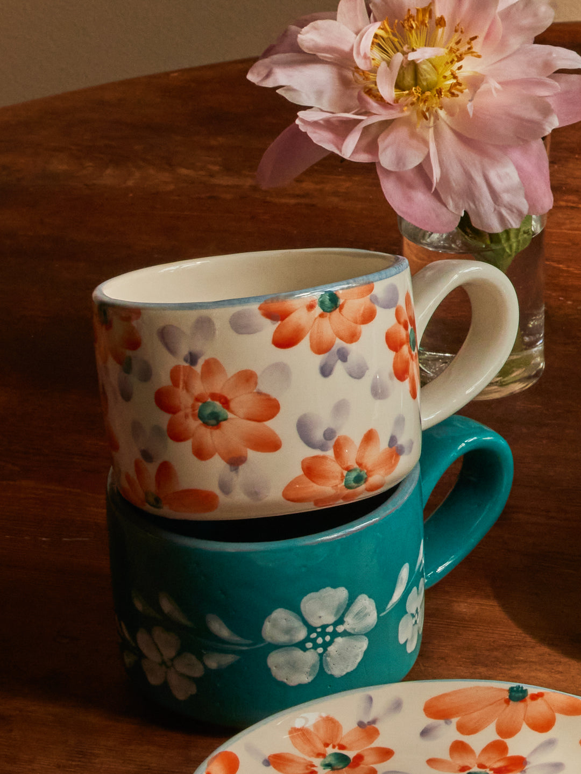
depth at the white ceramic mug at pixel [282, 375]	37.1 cm
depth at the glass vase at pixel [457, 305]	62.2 cm
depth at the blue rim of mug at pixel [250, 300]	36.8 cm
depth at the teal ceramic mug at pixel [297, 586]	38.7 cm
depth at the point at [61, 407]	59.7 cm
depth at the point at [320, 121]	48.5 cm
